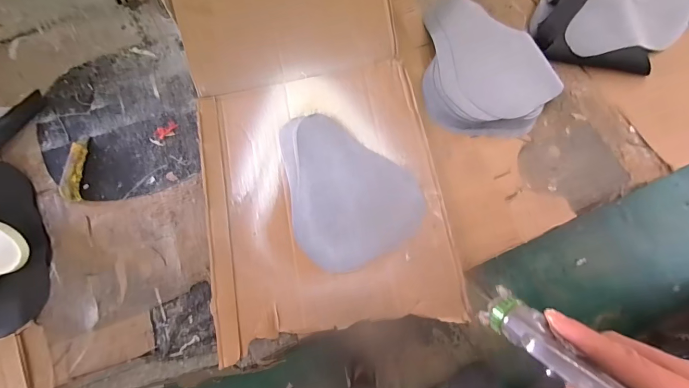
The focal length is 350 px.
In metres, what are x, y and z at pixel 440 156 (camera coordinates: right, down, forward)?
(0.199, -0.078, 0.715)

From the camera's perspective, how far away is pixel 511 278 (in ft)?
4.524

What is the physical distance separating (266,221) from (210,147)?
0.211 metres

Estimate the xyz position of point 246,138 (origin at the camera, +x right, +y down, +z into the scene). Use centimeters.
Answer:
(-21.4, -12.1, 75.1)

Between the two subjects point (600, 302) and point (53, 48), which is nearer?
point (53, 48)

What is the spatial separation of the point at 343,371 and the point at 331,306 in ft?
2.618

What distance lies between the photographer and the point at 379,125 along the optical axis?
0.742 metres

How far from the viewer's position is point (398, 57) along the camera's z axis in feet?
2.541

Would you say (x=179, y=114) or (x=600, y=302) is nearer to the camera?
(x=179, y=114)

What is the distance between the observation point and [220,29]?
2.545 feet

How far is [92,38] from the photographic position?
81.5 centimetres

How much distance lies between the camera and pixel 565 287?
4.612 feet

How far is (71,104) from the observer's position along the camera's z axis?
2.559ft

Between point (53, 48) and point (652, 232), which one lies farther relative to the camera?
point (652, 232)

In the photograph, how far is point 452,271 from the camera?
25.34 inches

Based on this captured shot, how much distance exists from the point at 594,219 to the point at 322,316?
4.466ft

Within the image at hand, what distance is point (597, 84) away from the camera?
81.3 cm

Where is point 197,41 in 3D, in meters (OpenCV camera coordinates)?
(-0.327, -0.338, 0.769)

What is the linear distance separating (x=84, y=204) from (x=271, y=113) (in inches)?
16.91

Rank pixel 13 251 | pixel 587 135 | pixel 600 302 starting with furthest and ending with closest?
pixel 600 302 > pixel 587 135 > pixel 13 251

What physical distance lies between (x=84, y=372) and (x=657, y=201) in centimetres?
200.1

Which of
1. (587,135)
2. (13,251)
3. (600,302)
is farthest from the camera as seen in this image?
(600,302)

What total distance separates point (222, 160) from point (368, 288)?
0.405 metres
